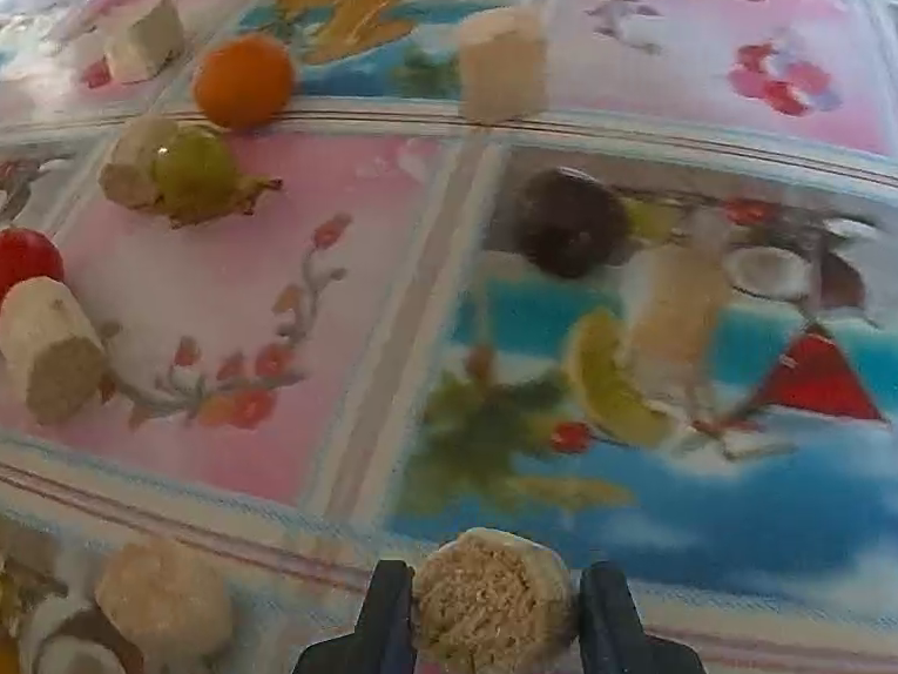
Suppose the dark purple fruit at (569,223) is dragged straight away from the tan chunk. Which way does it move in the camera's view, left or right?
[1] right [2] left
1
Would moving the tan chunk a bit to the right, as the camera sees it, bring it sideways closer to the dark purple fruit at (569,223)?
[1] yes [2] no
1
Which side of the green fruit at (191,161) would you tap to send it toward the middle of the picture, right or left?
[1] right [2] left
2
